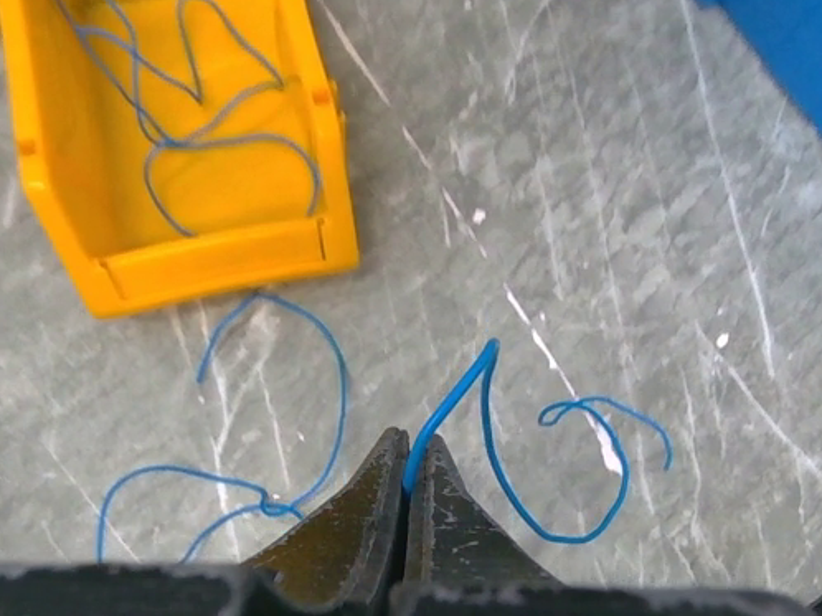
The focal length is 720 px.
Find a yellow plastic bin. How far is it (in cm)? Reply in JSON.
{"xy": [231, 192], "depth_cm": 35.1}
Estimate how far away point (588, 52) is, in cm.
39.2
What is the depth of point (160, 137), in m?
0.351
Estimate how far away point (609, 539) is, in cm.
34.8
